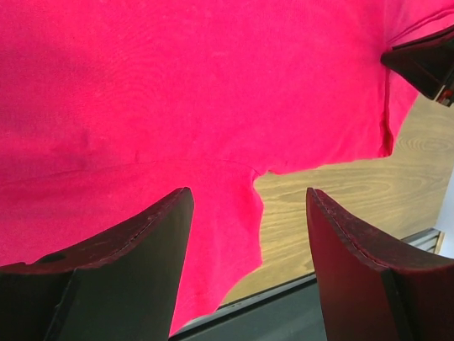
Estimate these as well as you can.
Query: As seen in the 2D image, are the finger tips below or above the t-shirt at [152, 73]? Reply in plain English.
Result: The finger tips appear below the t-shirt at [152, 73] in the 2D image.
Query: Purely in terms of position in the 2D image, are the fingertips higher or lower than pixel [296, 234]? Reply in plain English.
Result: In the 2D image, the fingertips appear higher than pixel [296, 234].
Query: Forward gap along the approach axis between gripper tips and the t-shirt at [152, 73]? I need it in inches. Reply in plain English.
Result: Only counting the approach direction, the t-shirt at [152, 73] is forward of the fingertip plane by 3.5 inches.
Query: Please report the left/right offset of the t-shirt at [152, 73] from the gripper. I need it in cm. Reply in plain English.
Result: To line the gripper up with the t-shirt at [152, 73], it needs to move 6.3 centimeters left.
